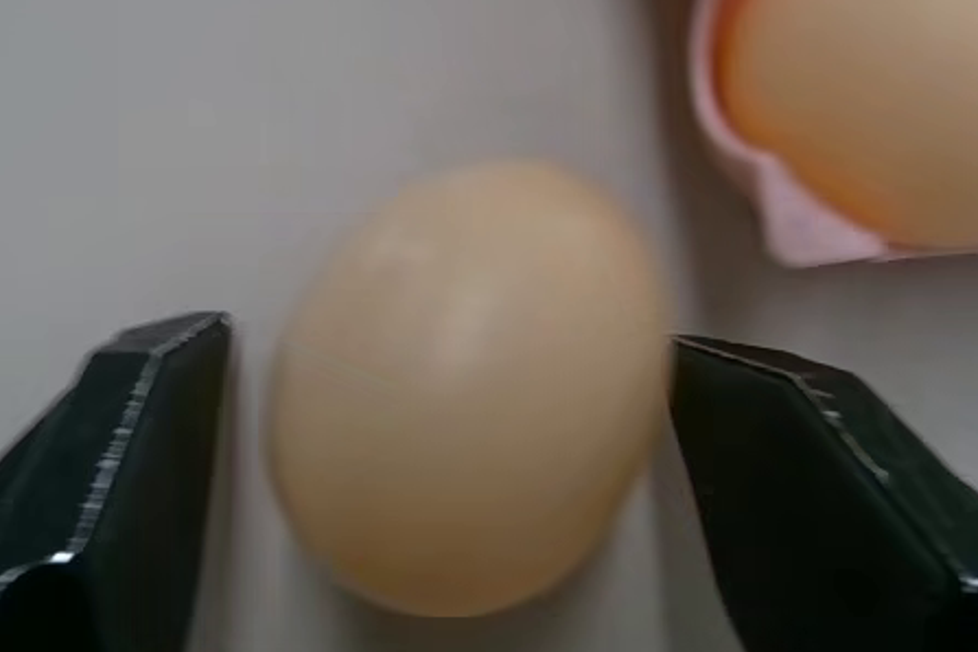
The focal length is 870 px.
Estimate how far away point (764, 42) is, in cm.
9.2
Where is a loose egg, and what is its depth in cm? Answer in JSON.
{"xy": [462, 379], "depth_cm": 7.5}
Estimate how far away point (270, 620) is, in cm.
9.8
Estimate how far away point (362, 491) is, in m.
0.077
